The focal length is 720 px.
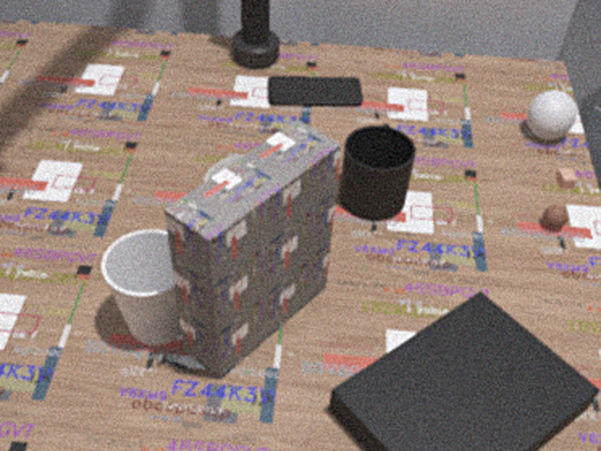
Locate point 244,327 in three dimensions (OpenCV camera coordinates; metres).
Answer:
(-0.057, 0.105, 0.729)

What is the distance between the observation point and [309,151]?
2.254ft

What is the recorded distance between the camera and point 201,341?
0.72m

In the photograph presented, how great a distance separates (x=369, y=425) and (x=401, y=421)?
3.2 centimetres

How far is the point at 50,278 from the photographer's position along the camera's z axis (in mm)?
836

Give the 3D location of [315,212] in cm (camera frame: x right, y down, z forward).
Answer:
(1.5, -1.2, 72.6)

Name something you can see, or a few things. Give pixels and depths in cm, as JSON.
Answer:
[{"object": "mug", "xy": [375, 185], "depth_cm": 88.6}, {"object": "box", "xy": [461, 406], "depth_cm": 69.2}, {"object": "phone", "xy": [314, 91], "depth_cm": 111.2}]

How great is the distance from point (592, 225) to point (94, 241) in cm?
63.2

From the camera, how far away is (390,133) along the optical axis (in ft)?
3.06

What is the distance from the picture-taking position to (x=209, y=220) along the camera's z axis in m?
0.61

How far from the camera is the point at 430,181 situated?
3.240 ft

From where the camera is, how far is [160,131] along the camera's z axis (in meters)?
1.04

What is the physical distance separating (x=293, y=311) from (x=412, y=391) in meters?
0.17

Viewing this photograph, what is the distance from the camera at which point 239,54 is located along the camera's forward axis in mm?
1148

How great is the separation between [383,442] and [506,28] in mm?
852
